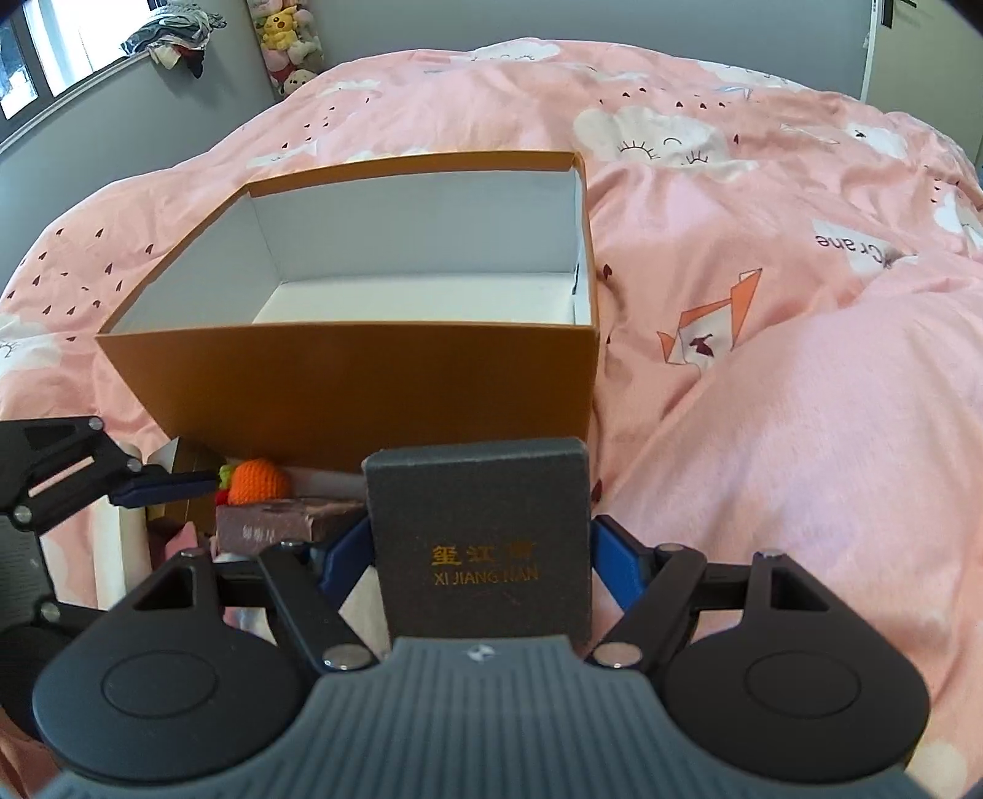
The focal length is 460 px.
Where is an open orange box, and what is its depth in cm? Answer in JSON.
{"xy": [369, 381], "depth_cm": 20.9}
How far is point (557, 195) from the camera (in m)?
0.330
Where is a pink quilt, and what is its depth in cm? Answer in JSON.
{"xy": [768, 369], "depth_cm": 19.9}
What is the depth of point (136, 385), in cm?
24.2
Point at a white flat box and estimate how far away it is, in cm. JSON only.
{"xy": [132, 547], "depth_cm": 20.9}
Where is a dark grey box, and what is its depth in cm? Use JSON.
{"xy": [483, 541], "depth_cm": 12.6}
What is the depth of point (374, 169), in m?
0.331
